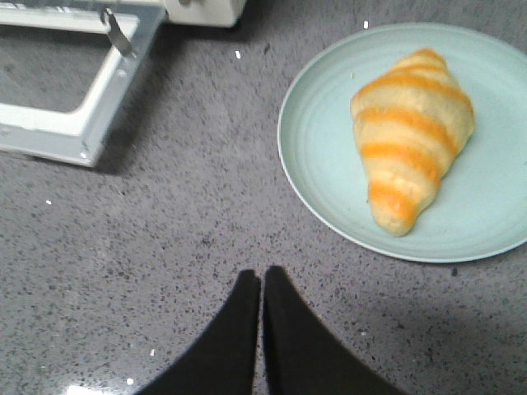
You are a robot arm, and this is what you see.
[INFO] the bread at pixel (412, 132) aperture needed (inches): 3
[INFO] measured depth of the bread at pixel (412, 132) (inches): 10
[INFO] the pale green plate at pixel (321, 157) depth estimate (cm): 31
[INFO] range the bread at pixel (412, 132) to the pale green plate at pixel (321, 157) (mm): 71
